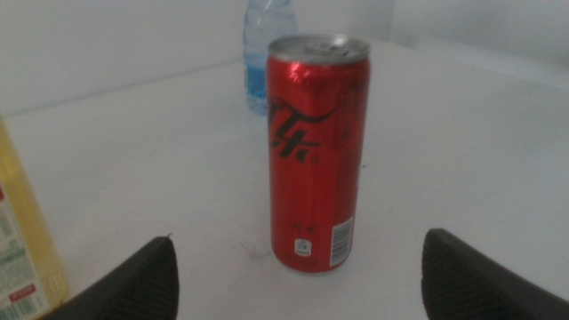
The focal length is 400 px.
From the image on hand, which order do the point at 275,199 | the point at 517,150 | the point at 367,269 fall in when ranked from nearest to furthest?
the point at 275,199 < the point at 367,269 < the point at 517,150

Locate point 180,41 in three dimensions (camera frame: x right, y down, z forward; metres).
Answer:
(-0.157, -0.174, 0.582)

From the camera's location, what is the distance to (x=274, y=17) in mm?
418

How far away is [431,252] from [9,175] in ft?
0.60

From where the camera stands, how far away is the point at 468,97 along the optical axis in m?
0.52

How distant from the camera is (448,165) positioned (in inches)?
15.23

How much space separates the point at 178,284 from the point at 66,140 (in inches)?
14.79

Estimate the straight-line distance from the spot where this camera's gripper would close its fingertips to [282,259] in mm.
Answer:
159

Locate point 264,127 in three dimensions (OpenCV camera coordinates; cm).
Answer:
(-2.7, -3.9, 45.1)

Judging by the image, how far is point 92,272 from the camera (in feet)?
0.91

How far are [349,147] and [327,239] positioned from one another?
0.07 meters

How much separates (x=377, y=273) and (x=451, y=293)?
7.28 inches

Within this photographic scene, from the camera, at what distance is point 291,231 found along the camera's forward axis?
253 mm

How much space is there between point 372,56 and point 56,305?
0.56 meters

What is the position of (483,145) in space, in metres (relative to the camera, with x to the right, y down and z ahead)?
(0.201, -0.017, 0.419)

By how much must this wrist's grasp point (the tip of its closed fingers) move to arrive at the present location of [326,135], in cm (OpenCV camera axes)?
(1.6, -4.2, 8.7)

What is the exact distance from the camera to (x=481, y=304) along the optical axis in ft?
0.28

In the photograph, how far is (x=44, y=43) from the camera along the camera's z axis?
475 mm

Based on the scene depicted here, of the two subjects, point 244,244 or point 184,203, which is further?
point 184,203

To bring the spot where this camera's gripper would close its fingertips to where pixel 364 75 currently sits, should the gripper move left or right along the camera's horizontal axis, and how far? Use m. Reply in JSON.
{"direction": "right", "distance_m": 0.034}

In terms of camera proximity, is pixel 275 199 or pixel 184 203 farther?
pixel 184 203

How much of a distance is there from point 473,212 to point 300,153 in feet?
0.62

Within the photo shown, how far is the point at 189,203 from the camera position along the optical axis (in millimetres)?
340

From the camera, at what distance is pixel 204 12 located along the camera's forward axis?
58.7 cm

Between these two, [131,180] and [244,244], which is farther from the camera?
[131,180]

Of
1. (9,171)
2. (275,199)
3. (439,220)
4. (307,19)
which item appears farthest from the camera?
(307,19)

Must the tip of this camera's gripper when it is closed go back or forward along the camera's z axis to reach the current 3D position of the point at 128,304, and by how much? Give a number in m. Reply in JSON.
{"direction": "back", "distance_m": 0.032}
